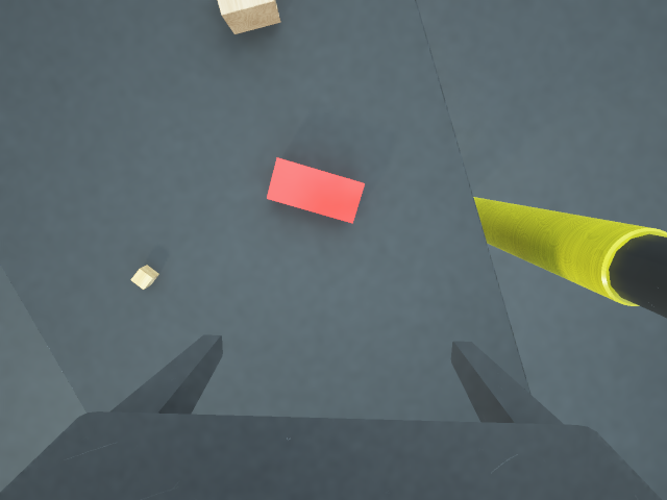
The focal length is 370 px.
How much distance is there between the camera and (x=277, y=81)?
385 millimetres

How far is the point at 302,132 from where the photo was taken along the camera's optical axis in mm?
396

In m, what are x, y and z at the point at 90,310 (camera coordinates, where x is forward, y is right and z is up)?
(0.433, -0.283, -0.071)

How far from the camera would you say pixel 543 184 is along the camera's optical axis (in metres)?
1.176

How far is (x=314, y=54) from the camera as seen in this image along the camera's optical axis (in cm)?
38.0

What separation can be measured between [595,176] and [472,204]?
1.029m

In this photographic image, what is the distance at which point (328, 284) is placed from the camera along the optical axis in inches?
16.96

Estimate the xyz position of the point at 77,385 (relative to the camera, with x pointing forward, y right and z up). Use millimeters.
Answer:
(452, -311, -165)

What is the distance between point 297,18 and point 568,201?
1135mm

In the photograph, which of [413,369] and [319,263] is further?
[413,369]

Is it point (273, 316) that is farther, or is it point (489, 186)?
point (489, 186)

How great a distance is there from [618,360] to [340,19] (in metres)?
1.498

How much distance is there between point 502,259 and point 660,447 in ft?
3.191

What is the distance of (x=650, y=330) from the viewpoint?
4.216ft

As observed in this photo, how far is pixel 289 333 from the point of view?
443 millimetres

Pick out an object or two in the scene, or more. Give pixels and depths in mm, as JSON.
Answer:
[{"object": "block", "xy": [315, 191], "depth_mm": 375}, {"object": "cube", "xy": [145, 276], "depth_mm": 408}]

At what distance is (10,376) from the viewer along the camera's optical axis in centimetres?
128.4
